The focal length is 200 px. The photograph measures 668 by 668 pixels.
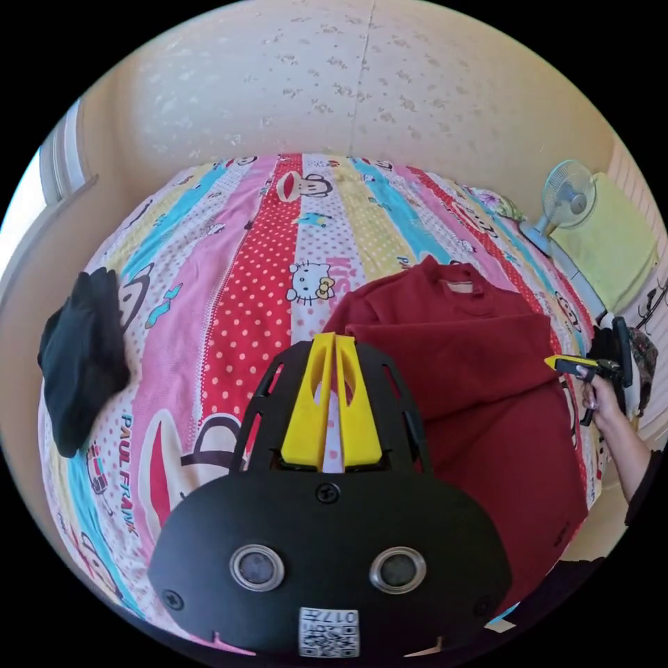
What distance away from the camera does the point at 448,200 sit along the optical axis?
674 mm

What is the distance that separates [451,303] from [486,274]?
25.6 cm

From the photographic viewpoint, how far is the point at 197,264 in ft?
1.003

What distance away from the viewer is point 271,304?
274 millimetres

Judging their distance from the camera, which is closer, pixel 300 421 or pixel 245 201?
pixel 300 421

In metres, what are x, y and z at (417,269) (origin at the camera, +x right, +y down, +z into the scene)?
(0.141, -0.125, 0.312)

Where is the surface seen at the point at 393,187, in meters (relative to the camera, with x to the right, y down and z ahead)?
(0.224, -0.606, 0.615)

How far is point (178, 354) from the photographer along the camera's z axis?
21.9 centimetres

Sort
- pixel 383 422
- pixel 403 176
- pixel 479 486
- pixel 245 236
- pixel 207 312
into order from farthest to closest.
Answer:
pixel 403 176, pixel 245 236, pixel 207 312, pixel 479 486, pixel 383 422

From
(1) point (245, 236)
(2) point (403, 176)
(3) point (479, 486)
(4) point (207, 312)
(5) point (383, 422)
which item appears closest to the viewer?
(5) point (383, 422)

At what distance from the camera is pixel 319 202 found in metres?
0.459

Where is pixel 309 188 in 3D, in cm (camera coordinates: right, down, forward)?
(-8.8, -48.4, 51.1)

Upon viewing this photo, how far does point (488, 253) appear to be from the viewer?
1.587 ft

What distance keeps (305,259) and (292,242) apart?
0.211 ft

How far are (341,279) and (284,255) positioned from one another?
12.0cm

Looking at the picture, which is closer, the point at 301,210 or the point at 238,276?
the point at 238,276

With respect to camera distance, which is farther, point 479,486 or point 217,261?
point 217,261

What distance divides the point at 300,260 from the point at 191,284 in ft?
0.660

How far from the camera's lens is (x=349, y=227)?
0.398 m

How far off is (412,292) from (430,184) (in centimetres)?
93.5

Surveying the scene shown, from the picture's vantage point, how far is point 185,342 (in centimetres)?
22.8

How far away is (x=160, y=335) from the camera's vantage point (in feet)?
0.750

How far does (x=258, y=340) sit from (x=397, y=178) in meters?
0.950
